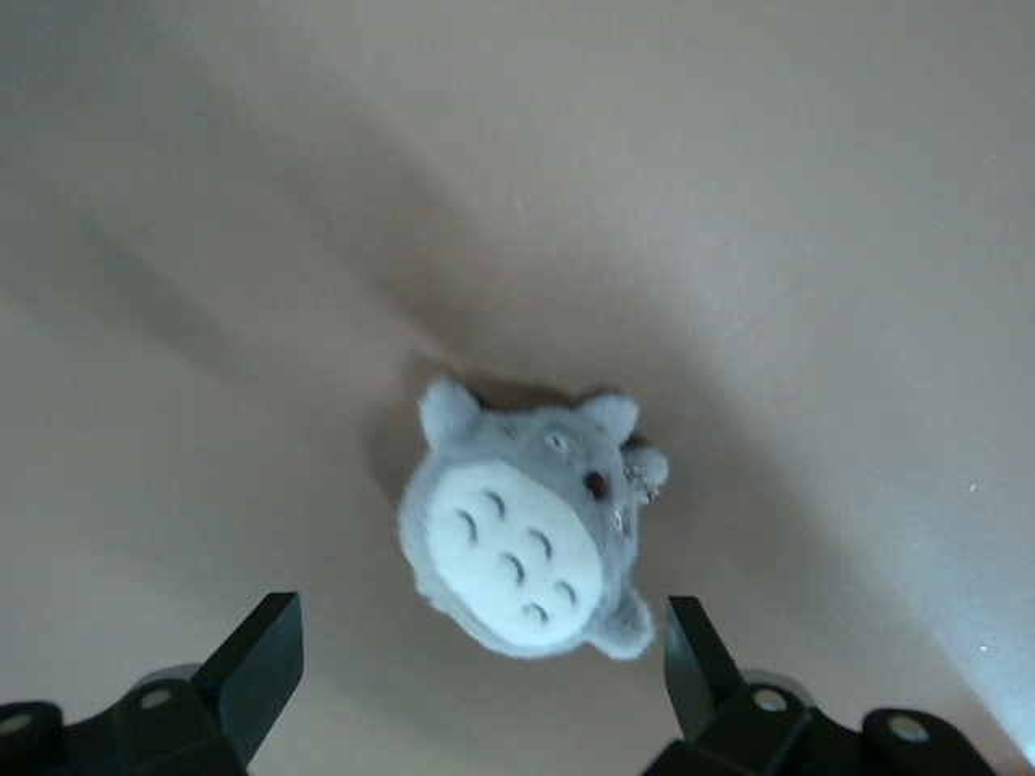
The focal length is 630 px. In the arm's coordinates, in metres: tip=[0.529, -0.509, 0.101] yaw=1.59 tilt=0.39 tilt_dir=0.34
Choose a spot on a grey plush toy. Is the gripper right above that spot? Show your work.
Grey plush toy: at (519, 510)
Where the gripper would land: (469, 502)
Offset right in the picture ≈ 0.017 m
Offset up in the picture ≈ -0.001 m
Picture right, in the arm's axes = (cos(yaw), sin(yaw)) = (cos(1.59), sin(1.59)) = (-0.019, 1.000)
Picture up, in the arm's axes = (-sin(yaw), cos(yaw)) = (-1.000, -0.019)
Move = offset right × picture right + offset up × picture up = 0.017 × (-0.019, 1.000) + (-0.001) × (-1.000, -0.019) = (0.001, 0.017) m
New position = tip + move = (0.529, -0.509) + (0.001, 0.017) = (0.530, -0.492) m
Length of the move = √(0.001² + 0.017²) = 0.017 m
Lined up (within 0.02 m)? 0.017 < 0.02, so yes
